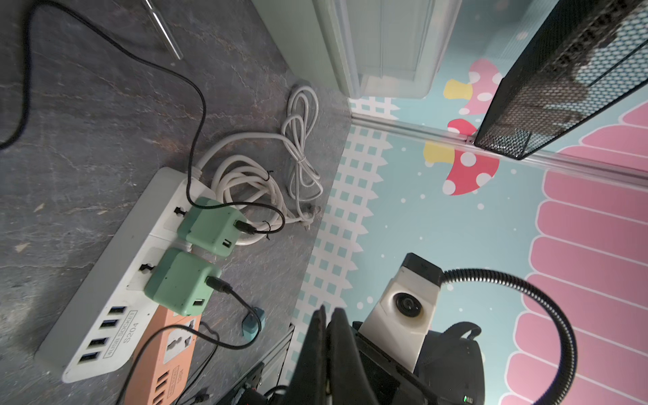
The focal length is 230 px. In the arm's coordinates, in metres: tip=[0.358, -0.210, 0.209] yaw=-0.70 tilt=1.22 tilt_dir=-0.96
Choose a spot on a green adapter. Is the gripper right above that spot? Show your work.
Green adapter: pixel (208, 230)
Where the gripper would land: (49, 208)
Offset right in the image ~ 0.052 m
Offset up in the image ~ -0.051 m
Image right, in the arm's axes = (cos(yaw), sin(yaw)) = (cos(-0.70), sin(-0.70)) = (0.765, -0.644)
Image up, in the arm's axes = (-sin(yaw), cos(yaw)) = (0.644, 0.765)
Move = offset right * image right + offset up * image up = 0.052 * (0.765, -0.644) + (-0.051) * (0.644, 0.765) = (0.007, -0.073) m
Goal = tip + move = (0.358, -0.210) + (0.007, -0.073) = (0.365, -0.283) m
Length of the move = sqrt(0.007**2 + (-0.073)**2) = 0.073 m
Lined up (within 0.02 m)? 0.073 >= 0.02, so no
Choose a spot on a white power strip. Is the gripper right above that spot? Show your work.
White power strip: pixel (88, 345)
Where the gripper would land: (49, 208)
Offset right in the image ~ -0.043 m, ignoring height (the point only appears right of the landing spot because of the viewpoint)
Offset up in the image ~ -0.083 m
Image right, in the arm's axes = (cos(yaw), sin(yaw)) = (cos(-0.70), sin(-0.70)) = (0.765, -0.644)
Image up, in the arm's axes = (-sin(yaw), cos(yaw)) = (0.644, 0.765)
Move = offset right * image right + offset up * image up = -0.043 * (0.765, -0.644) + (-0.083) * (0.644, 0.765) = (-0.086, -0.036) m
Goal = tip + move = (0.358, -0.210) + (-0.086, -0.036) = (0.272, -0.246) m
Length of the move = sqrt((-0.086)**2 + (-0.036)**2) = 0.093 m
Lined up (within 0.02 m)? 0.093 >= 0.02, so no
